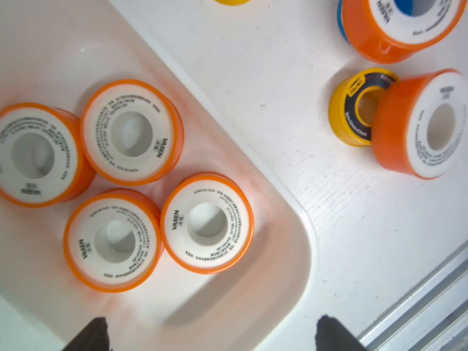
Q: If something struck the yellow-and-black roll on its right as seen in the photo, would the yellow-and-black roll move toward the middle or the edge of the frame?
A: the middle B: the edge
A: A
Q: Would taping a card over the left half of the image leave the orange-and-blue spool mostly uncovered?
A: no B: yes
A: B
